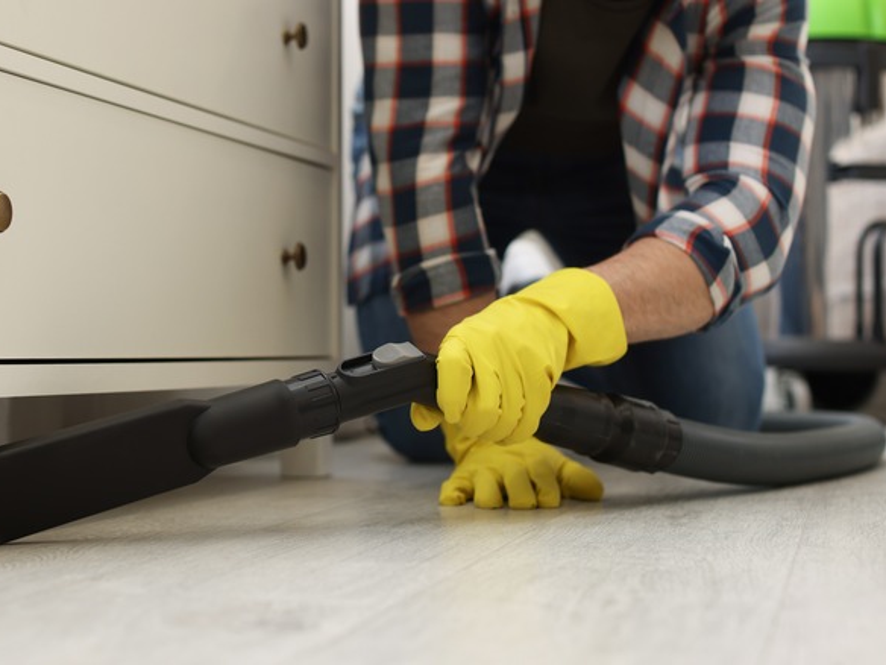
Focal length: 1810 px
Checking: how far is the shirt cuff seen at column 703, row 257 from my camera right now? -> 171.5cm
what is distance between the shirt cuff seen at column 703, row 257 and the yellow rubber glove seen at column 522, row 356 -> 26.1cm
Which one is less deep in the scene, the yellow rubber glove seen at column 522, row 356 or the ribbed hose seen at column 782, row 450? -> the yellow rubber glove
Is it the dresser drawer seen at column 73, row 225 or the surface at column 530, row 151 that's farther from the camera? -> the surface at column 530, row 151
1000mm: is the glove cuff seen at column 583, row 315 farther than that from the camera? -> yes
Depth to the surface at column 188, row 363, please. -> 179.8cm
